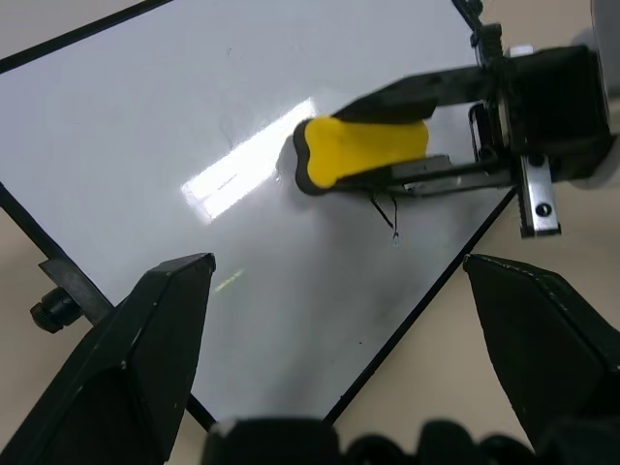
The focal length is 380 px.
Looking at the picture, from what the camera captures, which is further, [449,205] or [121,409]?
[449,205]

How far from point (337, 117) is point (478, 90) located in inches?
2.46

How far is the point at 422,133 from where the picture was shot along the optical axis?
0.193 m

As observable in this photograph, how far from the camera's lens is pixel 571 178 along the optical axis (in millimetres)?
160

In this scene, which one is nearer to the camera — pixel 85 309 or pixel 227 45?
pixel 85 309

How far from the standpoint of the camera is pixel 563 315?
6.8 centimetres

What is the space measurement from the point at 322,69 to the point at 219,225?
4.06 inches

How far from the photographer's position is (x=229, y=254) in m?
0.167

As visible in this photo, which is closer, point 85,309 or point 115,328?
point 115,328

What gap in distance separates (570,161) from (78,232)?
0.641 ft

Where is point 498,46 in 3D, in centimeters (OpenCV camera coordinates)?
(8.4, -8.3, 16.7)

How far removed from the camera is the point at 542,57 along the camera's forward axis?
146mm

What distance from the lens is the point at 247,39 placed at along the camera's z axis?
0.190m

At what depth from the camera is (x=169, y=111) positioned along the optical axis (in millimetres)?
167

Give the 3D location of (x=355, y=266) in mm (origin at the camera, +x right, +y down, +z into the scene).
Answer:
(22, 16, 189)

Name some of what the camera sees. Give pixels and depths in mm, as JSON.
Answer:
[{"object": "whiteboard", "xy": [195, 115], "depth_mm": 172}]

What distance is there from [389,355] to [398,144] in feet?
0.340

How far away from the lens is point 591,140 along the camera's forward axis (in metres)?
0.138
